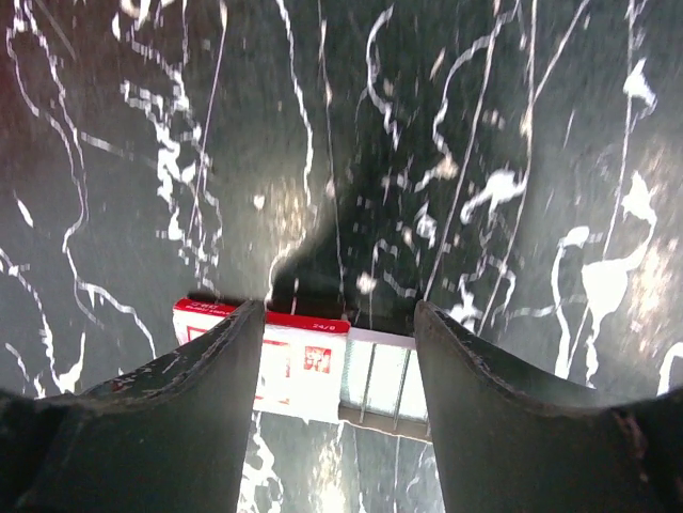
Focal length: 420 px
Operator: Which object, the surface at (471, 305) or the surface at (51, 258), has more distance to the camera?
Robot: surface at (51, 258)
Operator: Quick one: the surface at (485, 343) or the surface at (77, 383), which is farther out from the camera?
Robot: surface at (77, 383)
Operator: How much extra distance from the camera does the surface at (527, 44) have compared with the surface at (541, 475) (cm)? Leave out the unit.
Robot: 6.1
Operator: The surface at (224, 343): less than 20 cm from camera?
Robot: Yes.
